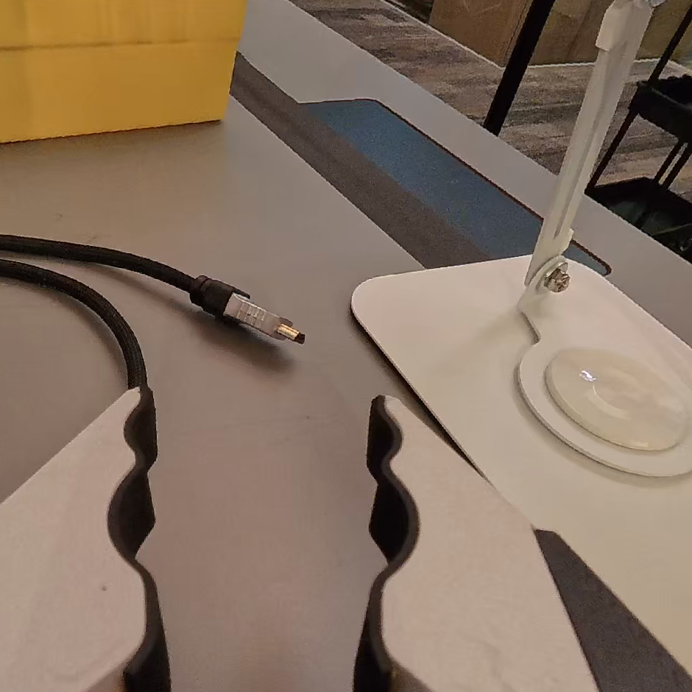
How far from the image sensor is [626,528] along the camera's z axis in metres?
0.232

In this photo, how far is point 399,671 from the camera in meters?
0.065

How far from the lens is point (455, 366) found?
0.286m

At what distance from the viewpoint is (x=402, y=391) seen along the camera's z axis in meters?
0.271

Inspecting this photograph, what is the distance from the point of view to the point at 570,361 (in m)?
0.297

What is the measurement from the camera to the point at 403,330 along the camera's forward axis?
0.298 metres

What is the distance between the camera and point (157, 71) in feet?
1.280

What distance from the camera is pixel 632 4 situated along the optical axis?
0.758 ft
